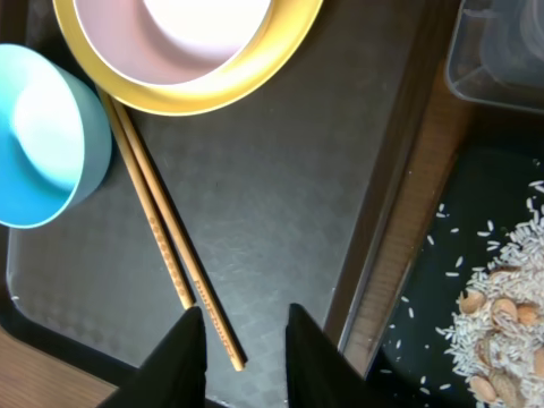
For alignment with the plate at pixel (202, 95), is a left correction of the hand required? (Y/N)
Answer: Y
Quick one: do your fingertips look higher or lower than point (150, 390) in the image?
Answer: higher
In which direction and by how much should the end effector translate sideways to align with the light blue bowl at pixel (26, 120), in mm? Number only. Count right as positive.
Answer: -170
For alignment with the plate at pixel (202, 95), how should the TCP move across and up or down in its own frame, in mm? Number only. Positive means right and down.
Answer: [-24, -36]
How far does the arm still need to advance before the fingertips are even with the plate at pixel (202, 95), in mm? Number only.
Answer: 168
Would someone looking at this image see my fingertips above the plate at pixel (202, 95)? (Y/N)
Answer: N
